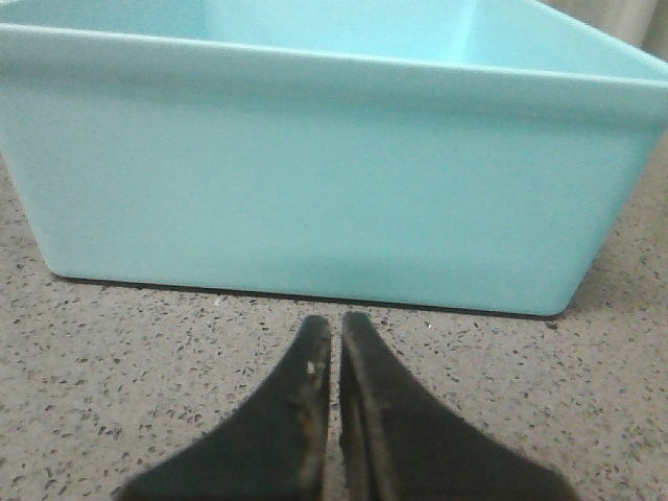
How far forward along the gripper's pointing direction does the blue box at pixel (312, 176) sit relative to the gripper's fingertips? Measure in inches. 3.2 in.
